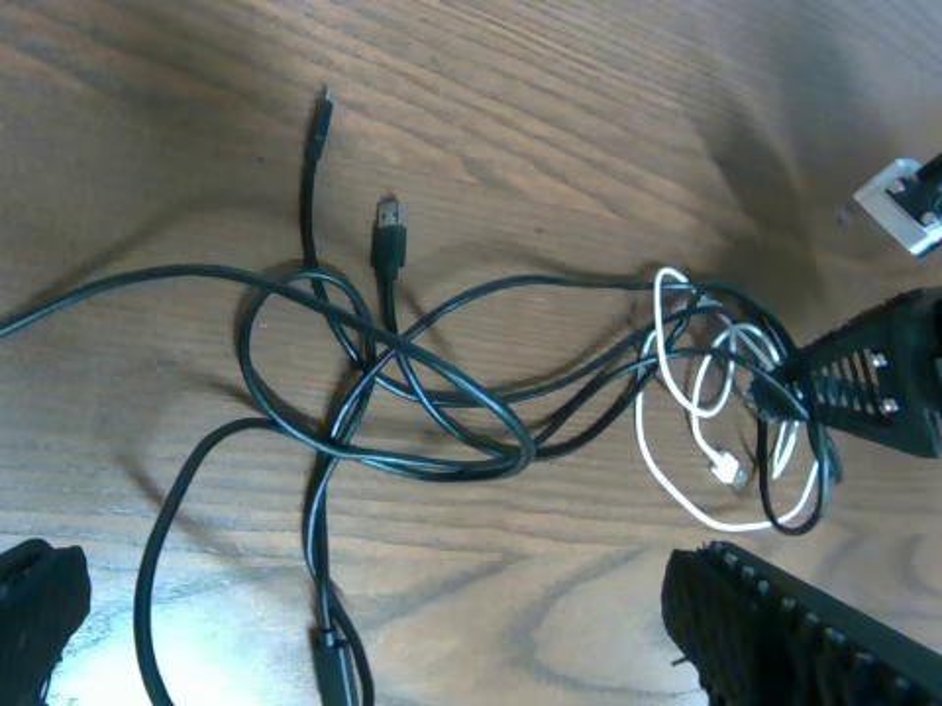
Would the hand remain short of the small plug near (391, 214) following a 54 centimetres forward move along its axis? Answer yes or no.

No

